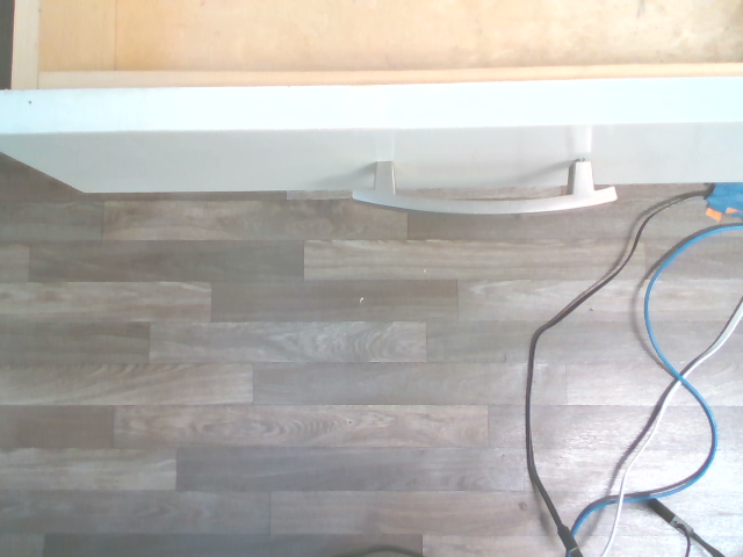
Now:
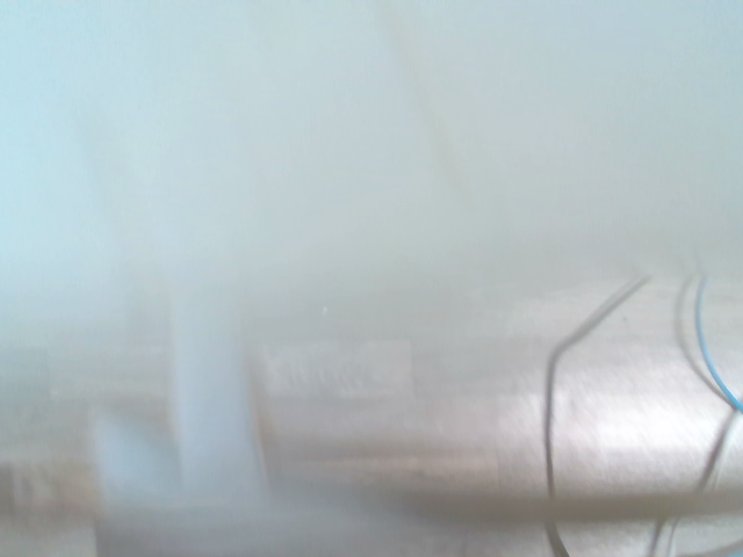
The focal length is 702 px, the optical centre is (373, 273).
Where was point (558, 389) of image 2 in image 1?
[538, 360]
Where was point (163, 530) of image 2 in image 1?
[230, 461]
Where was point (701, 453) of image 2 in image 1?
[646, 407]
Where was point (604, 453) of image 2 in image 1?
[572, 410]
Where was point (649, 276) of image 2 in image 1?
[608, 275]
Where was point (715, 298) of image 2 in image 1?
[659, 293]
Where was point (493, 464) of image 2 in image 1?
[487, 417]
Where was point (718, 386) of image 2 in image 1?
[661, 361]
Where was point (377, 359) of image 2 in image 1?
[399, 333]
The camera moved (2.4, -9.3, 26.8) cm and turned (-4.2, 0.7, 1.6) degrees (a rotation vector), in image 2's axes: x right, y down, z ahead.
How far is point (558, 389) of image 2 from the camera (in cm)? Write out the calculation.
Same point in image 1: (538, 360)
Lens distortion: small
With the camera's turn undone = (538, 360) rotated by (4.2, -0.7, -1.6) degrees = (530, 303)
Shift in y = 303 - 389 = -86 px
Pixels from centre = 303 - 273 = 30 px
Depth = (focal length * move down - pixels from centre * move ahead) / shift = (702 * (-9.3) - 30 * 26.8) / (-86) = (-6528.6 - 804) / (-86) = -7332.6 / (-86) = 85.3 cm
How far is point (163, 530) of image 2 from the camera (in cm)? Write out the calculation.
Same point in image 1: (230, 461)
Lens distortion: small
With the camera's turn undone = (230, 461) rotated by (4.2, -0.7, -1.6) degrees = (228, 411)
Shift in y = 411 - 530 = -119 px
Pixels from centre = 411 - 273 = 138 px
Depth = (focal length * move down - pixels from centre * move ahead) / shift = (702 * (-9.3) - 138 * 26.8) / (-119) = (-6528.6 - 3698.4) / (-119) = -10227 / (-119) = 85.9 cm
